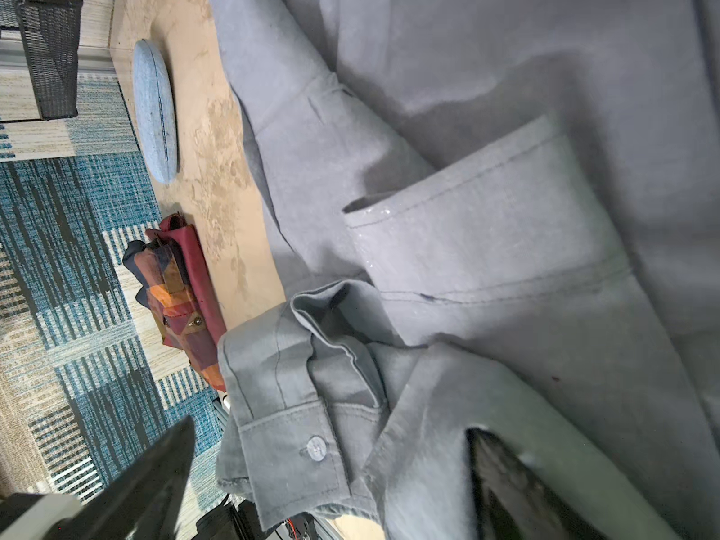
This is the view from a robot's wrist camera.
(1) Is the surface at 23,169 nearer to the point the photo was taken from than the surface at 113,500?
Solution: No.
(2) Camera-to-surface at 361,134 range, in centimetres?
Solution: 14.2 centimeters.
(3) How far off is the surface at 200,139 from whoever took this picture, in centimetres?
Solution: 33.0 centimeters.
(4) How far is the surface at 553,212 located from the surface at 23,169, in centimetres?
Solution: 78.1 centimeters.
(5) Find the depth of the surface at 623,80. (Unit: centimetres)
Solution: 9.2 centimeters.
